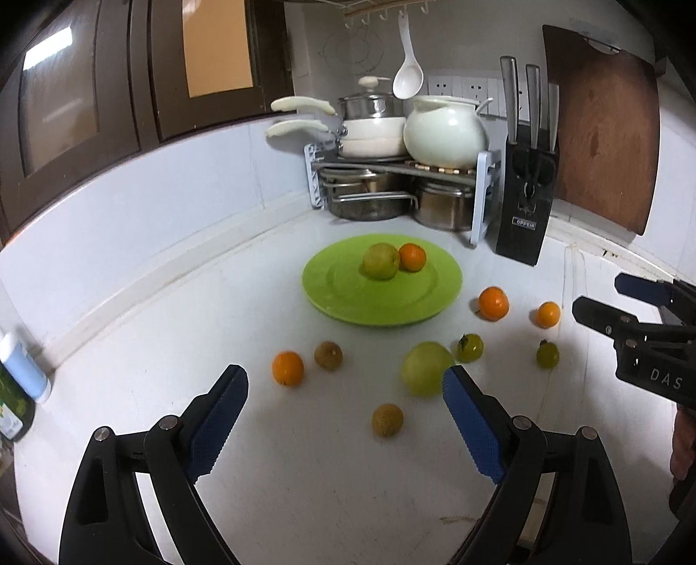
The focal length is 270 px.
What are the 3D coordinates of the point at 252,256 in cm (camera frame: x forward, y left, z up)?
(47.9, 17.3, 7.1)

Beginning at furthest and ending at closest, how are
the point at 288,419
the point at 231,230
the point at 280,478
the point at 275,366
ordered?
1. the point at 231,230
2. the point at 275,366
3. the point at 288,419
4. the point at 280,478

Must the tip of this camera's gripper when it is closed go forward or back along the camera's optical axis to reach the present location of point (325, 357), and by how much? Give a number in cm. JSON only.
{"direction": "forward", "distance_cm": 12.1}

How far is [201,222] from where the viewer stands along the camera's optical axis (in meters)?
0.461

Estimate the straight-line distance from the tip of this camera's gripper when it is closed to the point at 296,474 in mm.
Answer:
126

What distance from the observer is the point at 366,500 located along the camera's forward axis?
156 millimetres

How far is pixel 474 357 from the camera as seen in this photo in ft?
0.781

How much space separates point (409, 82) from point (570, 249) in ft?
1.570

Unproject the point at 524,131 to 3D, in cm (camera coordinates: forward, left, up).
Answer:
(26.7, -26.1, 23.7)

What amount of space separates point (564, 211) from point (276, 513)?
689 millimetres

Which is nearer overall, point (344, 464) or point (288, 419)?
point (344, 464)

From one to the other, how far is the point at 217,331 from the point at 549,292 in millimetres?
479

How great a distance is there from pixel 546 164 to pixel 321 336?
385mm

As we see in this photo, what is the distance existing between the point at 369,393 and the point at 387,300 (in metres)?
0.134

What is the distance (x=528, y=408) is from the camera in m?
0.192

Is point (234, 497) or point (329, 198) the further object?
point (329, 198)

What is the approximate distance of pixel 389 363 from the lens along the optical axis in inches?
10.35

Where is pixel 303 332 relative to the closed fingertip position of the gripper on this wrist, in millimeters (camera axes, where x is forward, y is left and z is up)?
(181, 48, -10)

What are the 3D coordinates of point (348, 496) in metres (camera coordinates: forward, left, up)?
(0.160, -0.003, -0.153)

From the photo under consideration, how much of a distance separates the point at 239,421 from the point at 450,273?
1.037 feet

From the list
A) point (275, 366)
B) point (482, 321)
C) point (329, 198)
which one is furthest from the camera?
point (329, 198)

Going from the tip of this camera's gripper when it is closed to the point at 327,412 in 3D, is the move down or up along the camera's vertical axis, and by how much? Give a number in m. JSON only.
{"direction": "down", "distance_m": 0.071}

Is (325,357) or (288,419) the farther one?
(325,357)

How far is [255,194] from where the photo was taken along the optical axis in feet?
1.742

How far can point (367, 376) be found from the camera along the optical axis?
25.3cm

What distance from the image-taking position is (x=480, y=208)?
36.9cm

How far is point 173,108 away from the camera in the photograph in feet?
1.160
